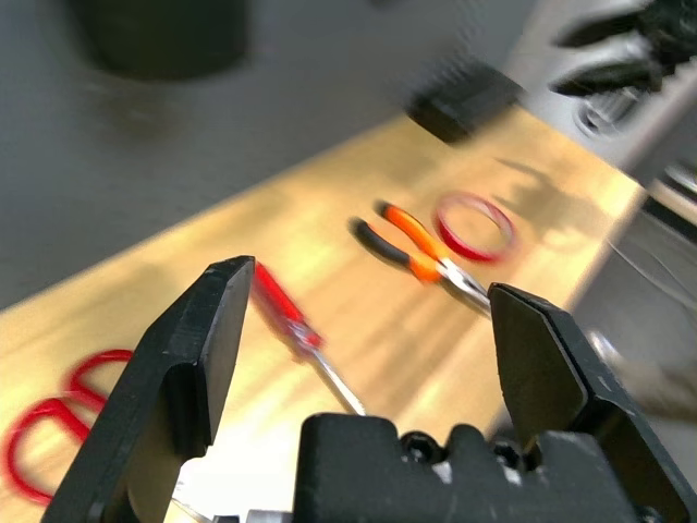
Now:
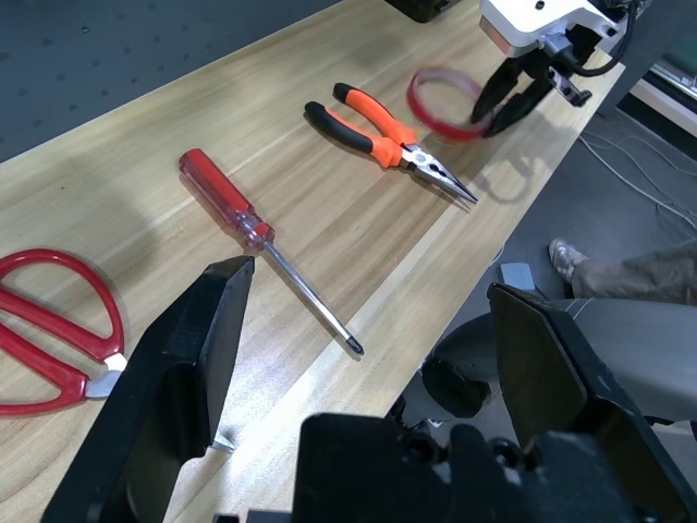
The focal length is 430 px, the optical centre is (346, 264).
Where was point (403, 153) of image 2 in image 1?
[437, 266]
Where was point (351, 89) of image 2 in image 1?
[390, 206]
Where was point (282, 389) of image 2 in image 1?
hidden
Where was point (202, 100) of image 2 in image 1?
[260, 214]
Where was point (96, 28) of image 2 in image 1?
[186, 163]
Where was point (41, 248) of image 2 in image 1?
[117, 348]
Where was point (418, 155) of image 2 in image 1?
[451, 268]
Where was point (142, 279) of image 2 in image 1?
hidden
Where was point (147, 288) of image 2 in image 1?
hidden
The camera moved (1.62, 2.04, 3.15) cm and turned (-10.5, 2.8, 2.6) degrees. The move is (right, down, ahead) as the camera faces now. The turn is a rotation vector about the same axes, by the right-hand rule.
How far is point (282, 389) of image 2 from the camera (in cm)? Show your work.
In image 1: hidden, so can't triangulate
Estimated depth ≈ 25.4 cm
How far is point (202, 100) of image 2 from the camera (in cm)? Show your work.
In image 1: (260, 214)
Lens distortion: small
Without the rotation = (260, 214) rotated by (10.5, -2.8, -2.6) degrees = (230, 135)
Disparity in y = 135 - 100 = 35 px
Pixels from centre = 135 - 264 = -129 px
Depth = (focal length * move down - pixels from centre * move ahead) / disparity = (430 * 2.04 - (-129) * 3.15) / 35 = (877.2 - (-406.35)) / 35 = 1283.55 / 35 = 36.7 cm
